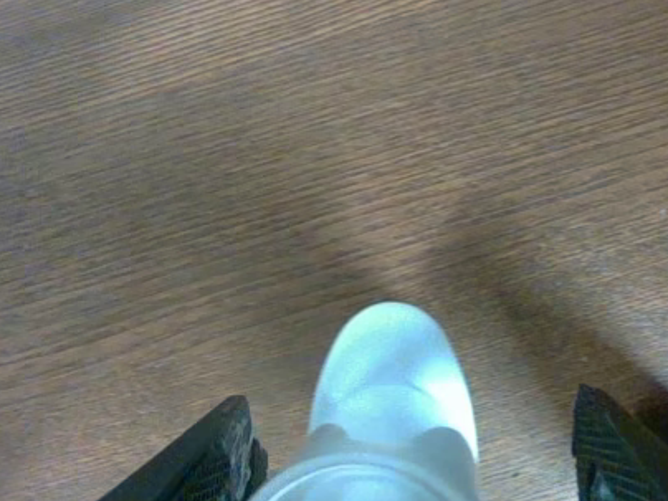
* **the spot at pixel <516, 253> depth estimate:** 19.4 cm.
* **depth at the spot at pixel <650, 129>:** 19.3 cm.
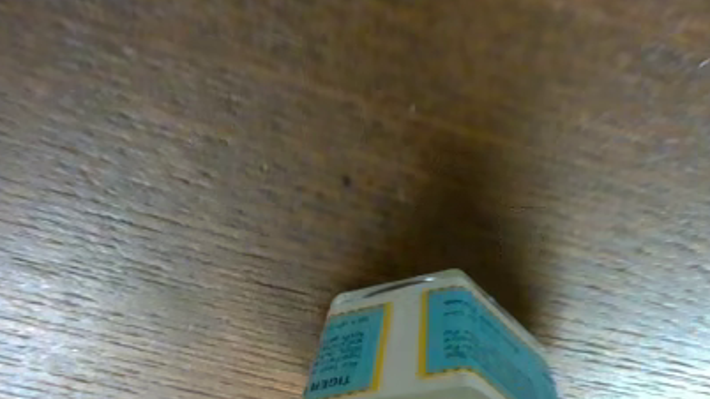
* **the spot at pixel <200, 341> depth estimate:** 11.0 cm.
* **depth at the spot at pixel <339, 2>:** 8.6 cm.
